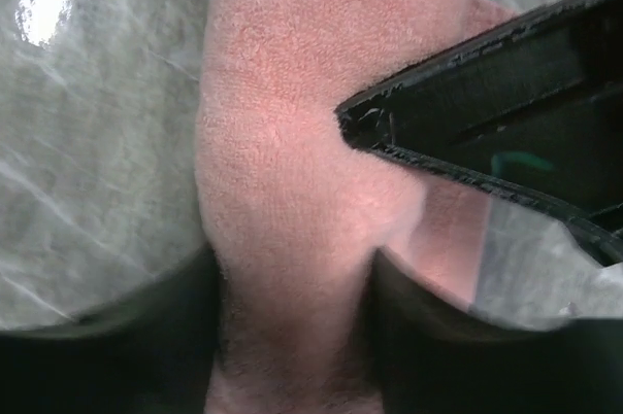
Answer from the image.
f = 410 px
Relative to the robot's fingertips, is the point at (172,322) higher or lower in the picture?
lower
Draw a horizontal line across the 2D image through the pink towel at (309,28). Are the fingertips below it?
yes
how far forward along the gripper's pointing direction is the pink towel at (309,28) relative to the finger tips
~35 mm
